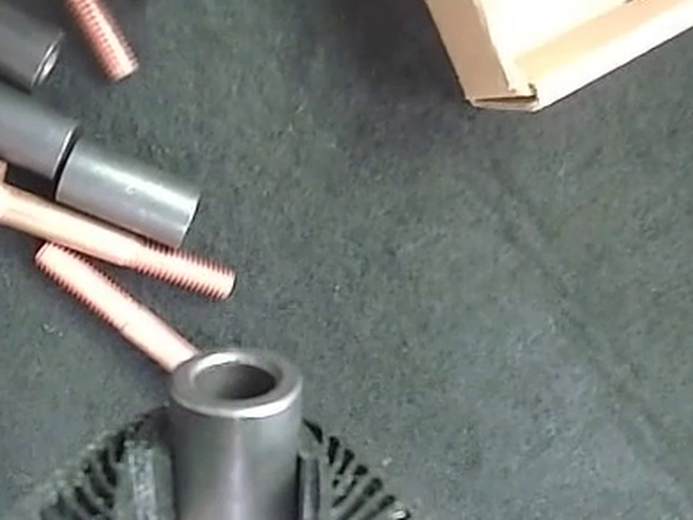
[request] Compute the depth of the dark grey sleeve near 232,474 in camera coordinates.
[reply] ~114 millimetres
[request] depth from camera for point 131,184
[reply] ~206 millimetres
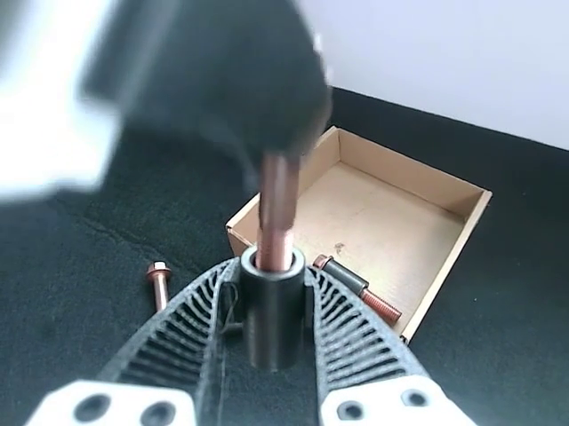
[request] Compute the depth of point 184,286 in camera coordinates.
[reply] ~327 millimetres
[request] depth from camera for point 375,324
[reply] ~99 millimetres
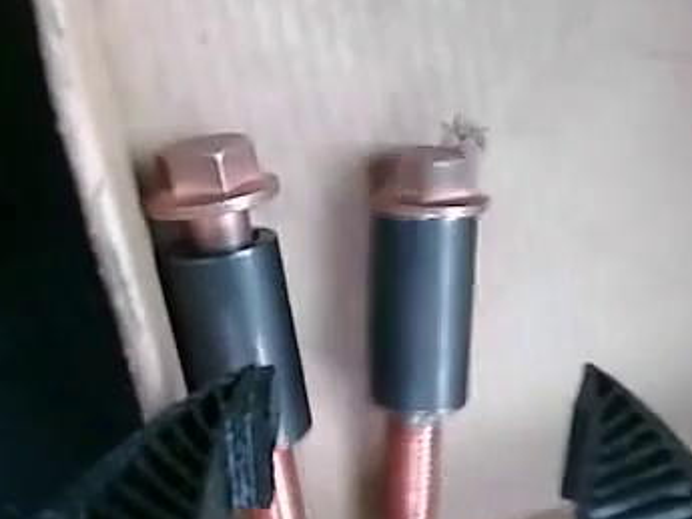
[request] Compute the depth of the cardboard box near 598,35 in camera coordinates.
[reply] ~169 millimetres
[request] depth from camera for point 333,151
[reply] ~160 millimetres
